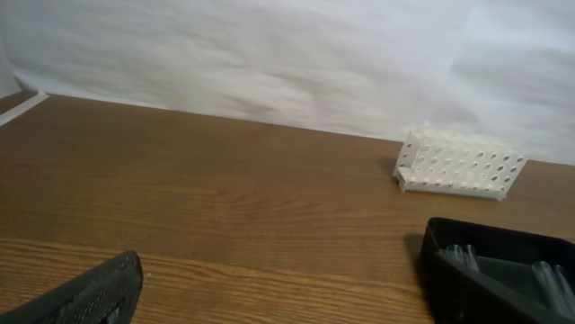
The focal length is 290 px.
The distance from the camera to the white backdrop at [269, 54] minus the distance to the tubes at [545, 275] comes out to 22.4 centimeters.
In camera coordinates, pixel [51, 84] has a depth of 62.0 centimeters.
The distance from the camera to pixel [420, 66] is 56.2 centimeters.
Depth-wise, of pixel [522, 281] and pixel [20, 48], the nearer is pixel [522, 281].
